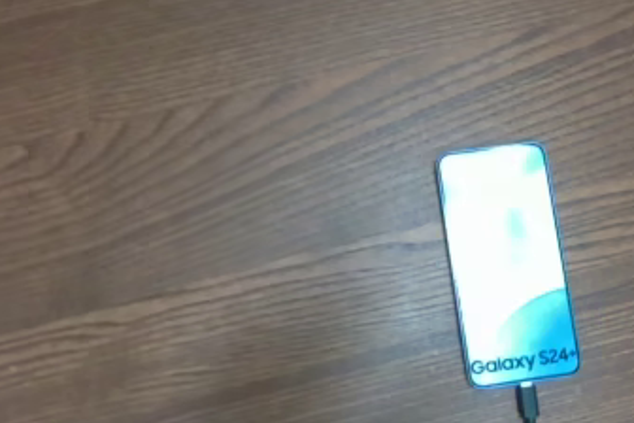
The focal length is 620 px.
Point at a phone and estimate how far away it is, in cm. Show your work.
Position in the image: (497, 187)
Edge pixels: (488, 148), (526, 381)
Size in the image = √((526 − 488)² + (381 − 148)²) = 236 px
True size ≈ 15.7 cm
Distance = focal length × true size ÷ size in the image = 620 × 15.7 ÷ 236 = 41.2 cm
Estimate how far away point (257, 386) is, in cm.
39.7
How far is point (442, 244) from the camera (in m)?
0.41
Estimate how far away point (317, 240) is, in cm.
41.1
